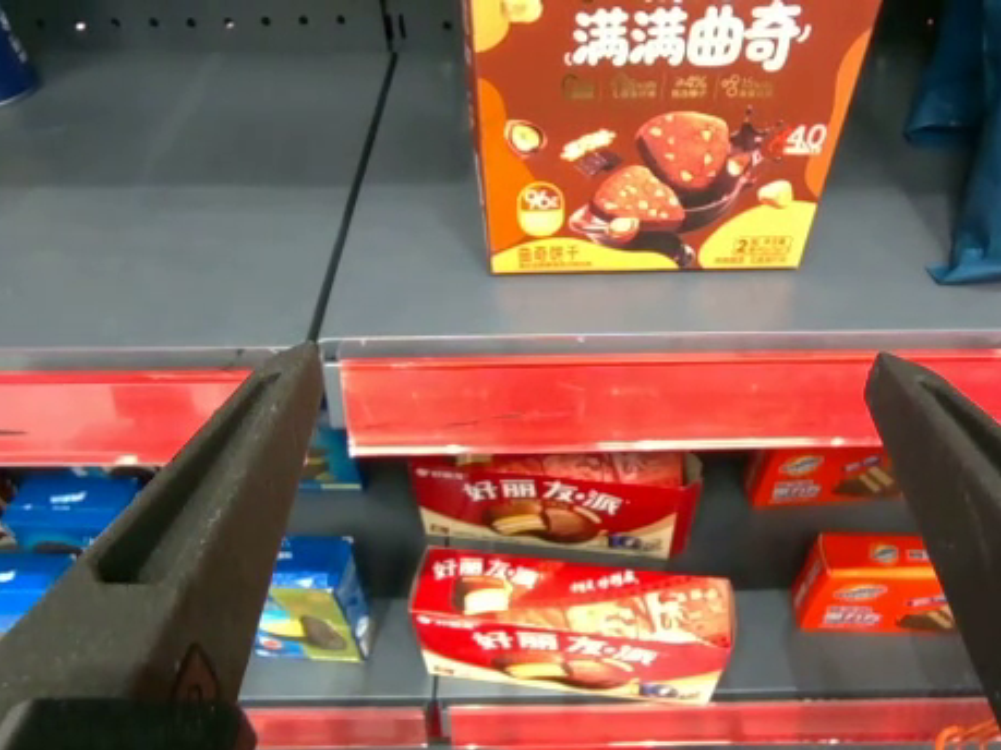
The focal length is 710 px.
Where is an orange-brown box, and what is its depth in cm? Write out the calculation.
Position in the image: (661, 105)
Edge pixels: (476, 136), (838, 136)
Size in the image = 838 - 476 = 362 px
Physical size ≈ 13.4 cm
Depth = focal length × physical size / size in the image = 710 × 13.4 / 362 = 26.3 cm
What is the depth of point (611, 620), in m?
0.513
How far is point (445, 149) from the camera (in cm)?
39.1
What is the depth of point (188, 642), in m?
0.075
